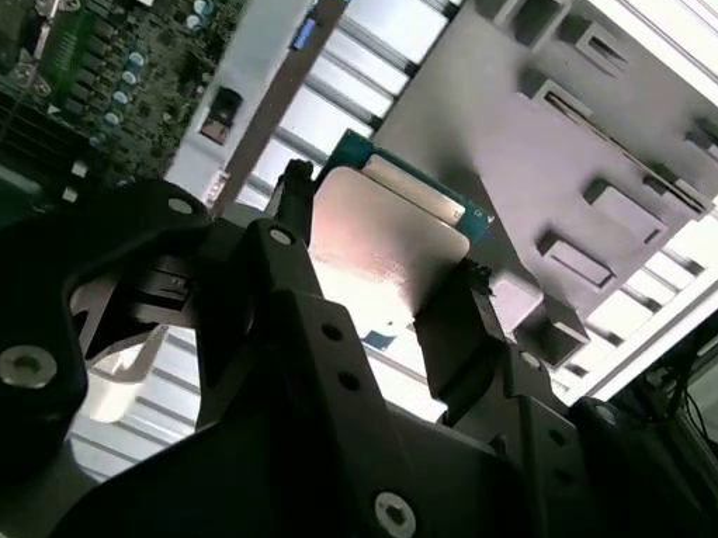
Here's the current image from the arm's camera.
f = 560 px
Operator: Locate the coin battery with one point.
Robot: coin battery not visible
Operator: Depth of the surface at [708, 70] from the viewer (mm)? Leave out the unit.
Robot: 352
Operator: Where in the image do you see the cpu, and how far from the camera (in mm)?
Robot: [392, 235], 143 mm
